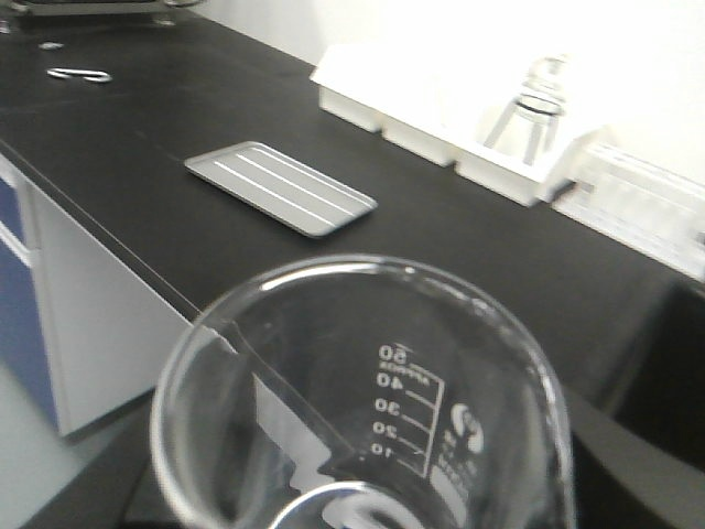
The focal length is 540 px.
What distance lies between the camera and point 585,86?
3.199ft

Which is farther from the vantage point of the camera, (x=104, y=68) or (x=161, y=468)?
(x=104, y=68)

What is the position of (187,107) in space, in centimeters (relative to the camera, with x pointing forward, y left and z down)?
(96.5, 29.3, -24.9)

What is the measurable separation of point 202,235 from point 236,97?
47.9 centimetres

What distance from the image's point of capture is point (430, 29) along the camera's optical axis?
1.113 m

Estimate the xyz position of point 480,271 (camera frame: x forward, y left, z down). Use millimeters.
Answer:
(708, -163, 29)

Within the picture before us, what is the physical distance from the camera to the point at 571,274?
748 millimetres

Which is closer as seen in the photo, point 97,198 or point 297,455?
point 297,455

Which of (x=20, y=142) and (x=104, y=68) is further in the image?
(x=104, y=68)

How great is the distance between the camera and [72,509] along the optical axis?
0.071 meters

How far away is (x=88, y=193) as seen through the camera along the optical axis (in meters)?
0.683

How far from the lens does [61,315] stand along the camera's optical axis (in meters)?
0.974

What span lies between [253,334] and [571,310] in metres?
0.638

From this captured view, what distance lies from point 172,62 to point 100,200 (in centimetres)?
58.3

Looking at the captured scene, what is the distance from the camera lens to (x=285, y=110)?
1044mm

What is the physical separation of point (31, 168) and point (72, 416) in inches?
23.87

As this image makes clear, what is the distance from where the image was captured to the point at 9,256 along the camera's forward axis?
948 mm

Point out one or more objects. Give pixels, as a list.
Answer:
- beaker [365,407]
